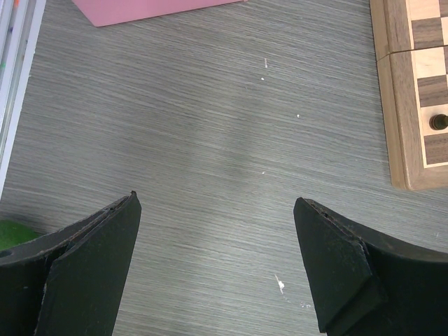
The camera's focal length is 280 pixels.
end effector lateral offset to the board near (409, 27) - 19 cm right
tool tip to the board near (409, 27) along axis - 20 cm
